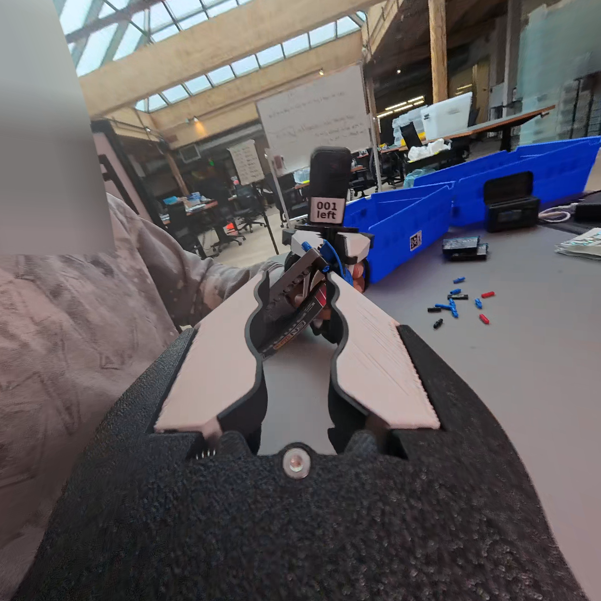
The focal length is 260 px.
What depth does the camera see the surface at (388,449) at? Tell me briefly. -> Close to 0.07 m.
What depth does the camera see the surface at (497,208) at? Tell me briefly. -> Close to 0.47 m.
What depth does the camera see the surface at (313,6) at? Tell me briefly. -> Close to 4.06 m.
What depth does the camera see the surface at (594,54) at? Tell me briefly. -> Close to 3.35 m.
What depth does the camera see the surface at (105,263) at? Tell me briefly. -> Close to 0.27 m.
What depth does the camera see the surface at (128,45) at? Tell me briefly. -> Close to 4.86 m.
